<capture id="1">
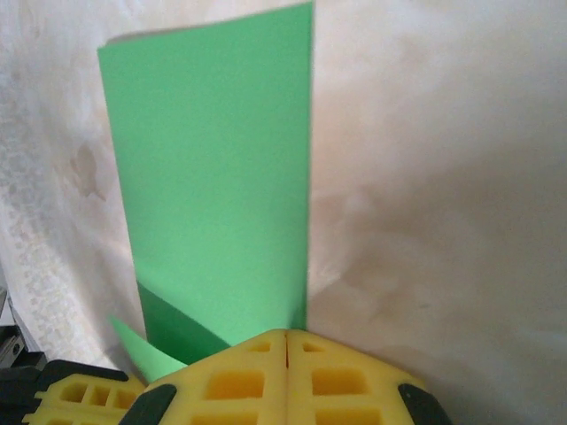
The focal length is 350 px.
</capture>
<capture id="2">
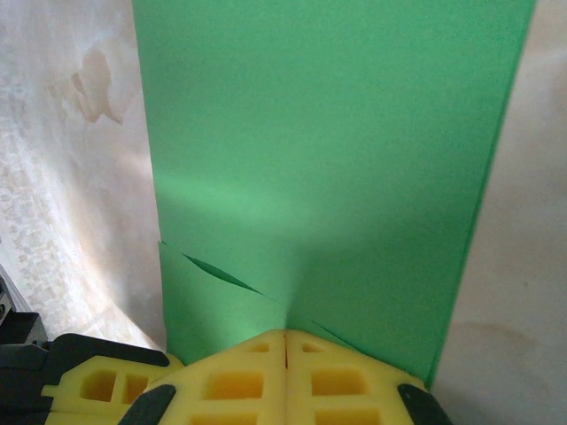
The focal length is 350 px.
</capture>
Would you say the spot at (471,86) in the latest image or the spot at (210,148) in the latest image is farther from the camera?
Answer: the spot at (210,148) in the latest image
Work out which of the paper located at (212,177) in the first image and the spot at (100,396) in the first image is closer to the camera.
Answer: the paper located at (212,177) in the first image
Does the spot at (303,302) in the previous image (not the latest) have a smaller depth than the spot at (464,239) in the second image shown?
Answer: no
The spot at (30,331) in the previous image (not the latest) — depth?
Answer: ~0.525 meters
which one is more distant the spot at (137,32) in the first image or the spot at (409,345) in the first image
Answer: the spot at (137,32) in the first image
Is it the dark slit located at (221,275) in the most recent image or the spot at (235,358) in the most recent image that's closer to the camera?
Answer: the spot at (235,358) in the most recent image
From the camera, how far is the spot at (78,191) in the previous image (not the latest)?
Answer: ~0.195 meters
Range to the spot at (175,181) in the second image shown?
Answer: ~0.112 meters
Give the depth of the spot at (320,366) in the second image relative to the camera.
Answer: ~0.071 meters
